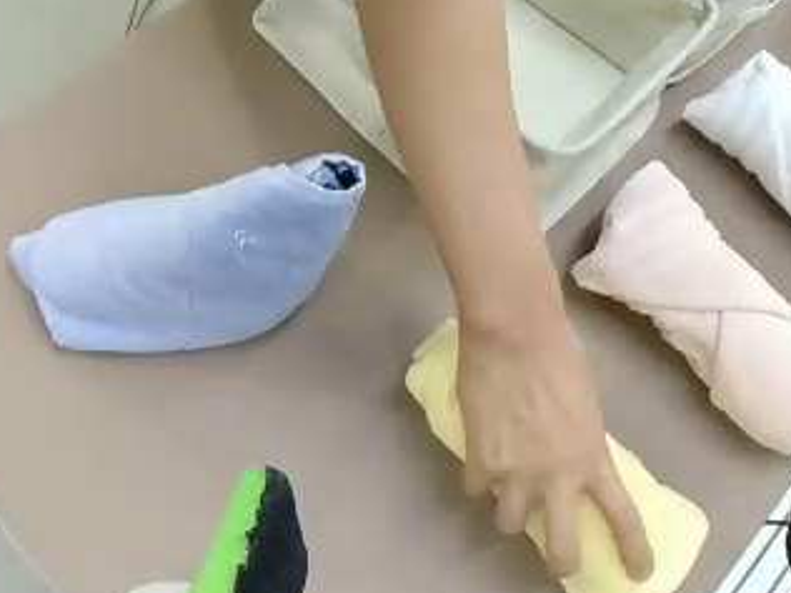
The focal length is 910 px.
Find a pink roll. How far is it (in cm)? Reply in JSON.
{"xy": [662, 256], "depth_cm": 61.7}
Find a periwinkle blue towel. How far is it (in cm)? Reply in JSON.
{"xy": [211, 266], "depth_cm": 47.8}
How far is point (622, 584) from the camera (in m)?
0.549
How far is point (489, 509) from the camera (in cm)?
58.0
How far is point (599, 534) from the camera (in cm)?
54.5
